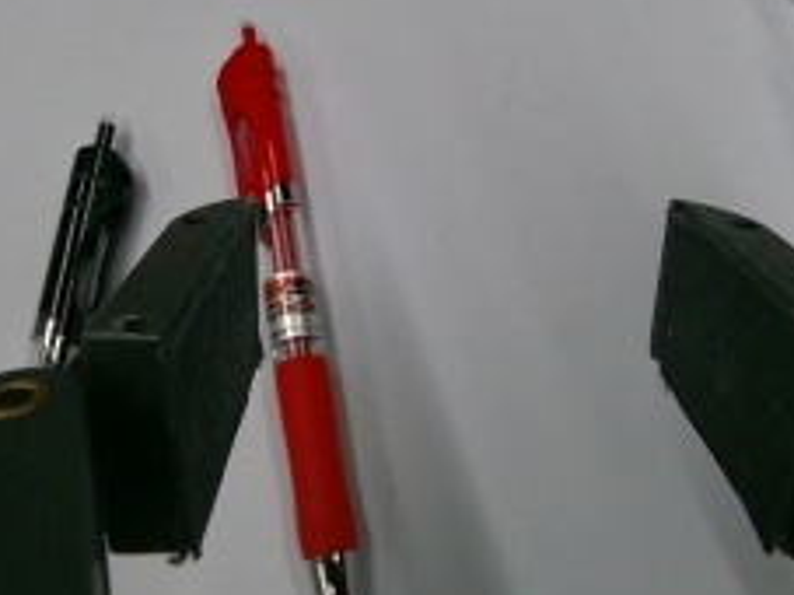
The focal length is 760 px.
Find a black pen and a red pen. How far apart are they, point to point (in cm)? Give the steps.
Black pen: pixel (82, 239), depth ≈ 17.6 cm
Red pen: pixel (285, 302), depth ≈ 16.4 cm
Gap across the image ≈ 5.0 cm
Depth gap = 17.6 - 16.4 = 1.2 cm
Distance = √(gap across the image² + depth gap²) = √(5.0² + 1.2²) = 5.1 cm
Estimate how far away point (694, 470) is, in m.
0.15
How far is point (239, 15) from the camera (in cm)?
21.7
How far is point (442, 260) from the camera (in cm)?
17.9
